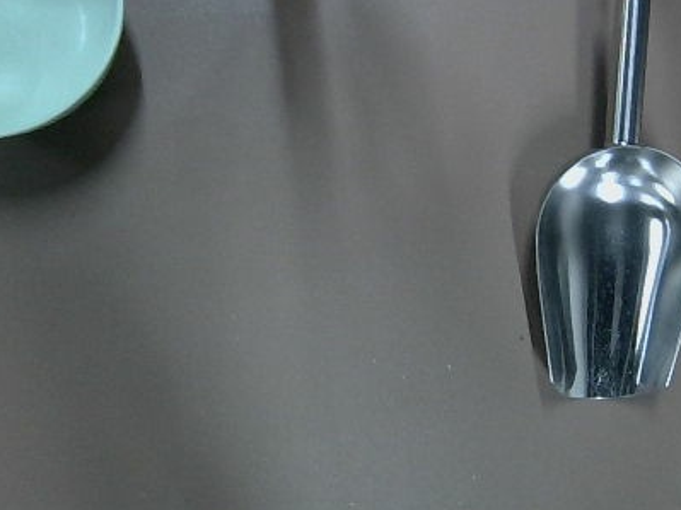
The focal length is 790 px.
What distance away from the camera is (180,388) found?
440 millimetres

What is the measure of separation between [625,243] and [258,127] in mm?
215

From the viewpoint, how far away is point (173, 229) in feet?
1.446

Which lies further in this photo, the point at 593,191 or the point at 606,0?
the point at 606,0

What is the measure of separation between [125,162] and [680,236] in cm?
30.8

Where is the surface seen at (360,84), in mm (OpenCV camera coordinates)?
(12, -98, 449)

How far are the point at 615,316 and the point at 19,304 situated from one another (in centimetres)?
32.5

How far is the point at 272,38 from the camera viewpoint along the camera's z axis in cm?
44.6

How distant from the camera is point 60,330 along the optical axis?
0.436m

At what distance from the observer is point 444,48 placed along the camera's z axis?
0.453m

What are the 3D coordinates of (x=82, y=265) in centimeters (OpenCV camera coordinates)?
(-14.0, 0.5, 43.7)

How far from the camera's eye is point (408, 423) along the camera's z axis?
1.472 feet

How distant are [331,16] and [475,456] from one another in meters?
0.265

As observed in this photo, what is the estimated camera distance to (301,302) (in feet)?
1.461

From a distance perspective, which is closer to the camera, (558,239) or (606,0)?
(558,239)

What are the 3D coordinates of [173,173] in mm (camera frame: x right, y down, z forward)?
(-93, -46, 441)

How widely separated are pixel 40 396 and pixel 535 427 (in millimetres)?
274

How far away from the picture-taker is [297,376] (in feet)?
1.459

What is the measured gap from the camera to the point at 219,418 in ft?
1.448

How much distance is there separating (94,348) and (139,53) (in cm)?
16.4
